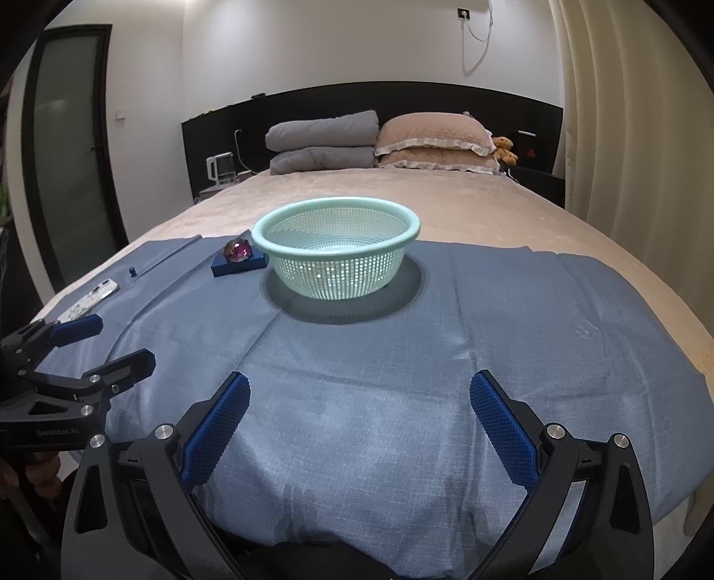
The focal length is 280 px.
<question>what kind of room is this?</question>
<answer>a bedroom</answer>
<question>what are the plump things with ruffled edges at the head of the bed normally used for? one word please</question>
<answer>sleeping</answer>
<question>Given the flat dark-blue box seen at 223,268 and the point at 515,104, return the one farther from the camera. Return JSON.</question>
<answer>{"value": "point at 515,104"}</answer>
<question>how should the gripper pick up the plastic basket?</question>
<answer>pinch it gently by the rim and keep it level as you lift.</answer>
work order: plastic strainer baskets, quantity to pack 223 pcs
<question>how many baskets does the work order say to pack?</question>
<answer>the work order says to pack 223 pcs.</answer>
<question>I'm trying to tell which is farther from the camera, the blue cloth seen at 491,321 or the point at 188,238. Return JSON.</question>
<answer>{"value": "point at 188,238"}</answer>
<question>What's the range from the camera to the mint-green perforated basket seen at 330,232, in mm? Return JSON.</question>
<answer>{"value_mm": 416}</answer>
